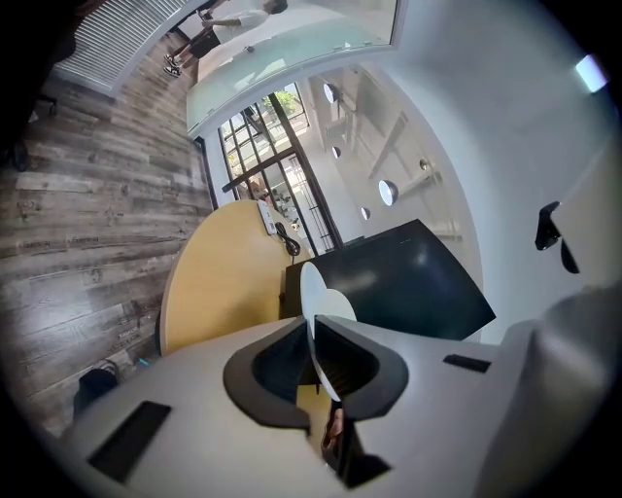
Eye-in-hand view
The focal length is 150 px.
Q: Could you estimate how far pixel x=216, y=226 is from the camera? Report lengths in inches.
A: Approximately 11.4 in.
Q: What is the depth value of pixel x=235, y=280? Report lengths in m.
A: 0.294 m or so.
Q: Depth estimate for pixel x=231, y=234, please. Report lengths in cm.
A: About 33.0 cm from the camera.
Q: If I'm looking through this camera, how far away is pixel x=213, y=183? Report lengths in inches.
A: 50.4 in from the camera.
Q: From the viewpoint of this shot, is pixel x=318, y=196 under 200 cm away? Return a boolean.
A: true
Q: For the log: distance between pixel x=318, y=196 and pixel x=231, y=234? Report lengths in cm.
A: I'd say 93.0 cm.
